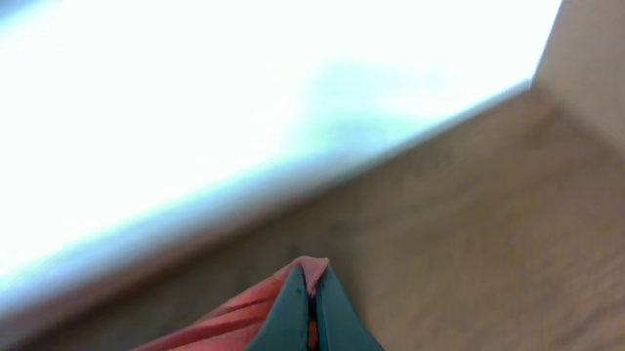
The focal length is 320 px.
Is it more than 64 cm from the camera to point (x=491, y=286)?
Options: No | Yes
No

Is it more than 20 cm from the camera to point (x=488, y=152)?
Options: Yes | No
Yes

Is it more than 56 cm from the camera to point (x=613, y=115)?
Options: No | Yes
No

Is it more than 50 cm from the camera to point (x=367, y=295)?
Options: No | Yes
No

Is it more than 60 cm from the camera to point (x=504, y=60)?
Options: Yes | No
No

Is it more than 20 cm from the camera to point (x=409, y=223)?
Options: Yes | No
Yes

